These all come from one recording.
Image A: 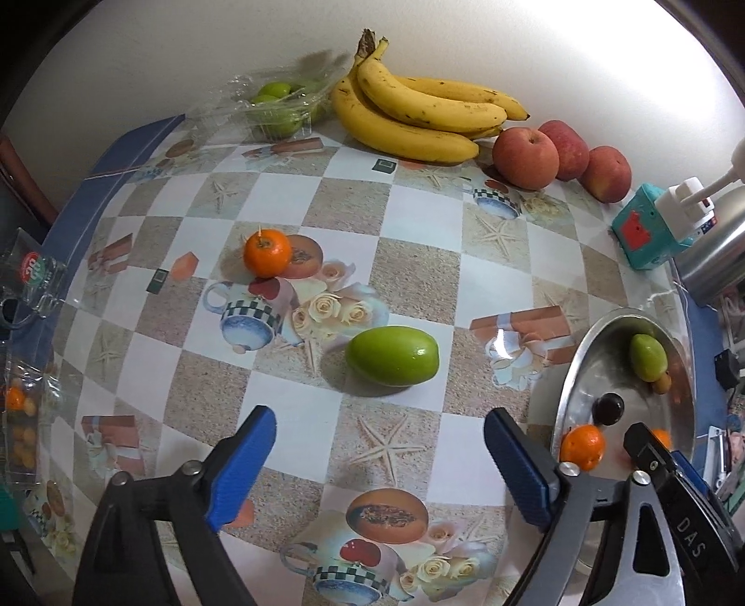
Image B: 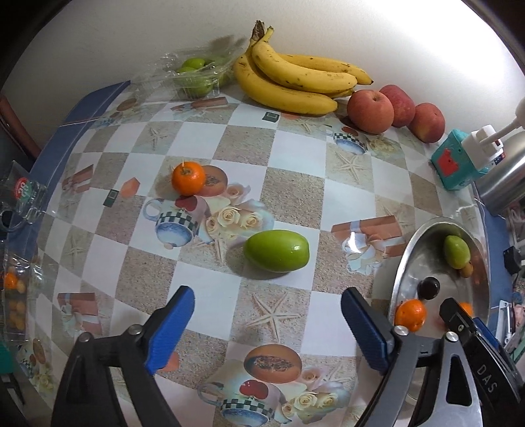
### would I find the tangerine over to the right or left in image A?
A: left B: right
B

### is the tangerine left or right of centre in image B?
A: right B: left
A

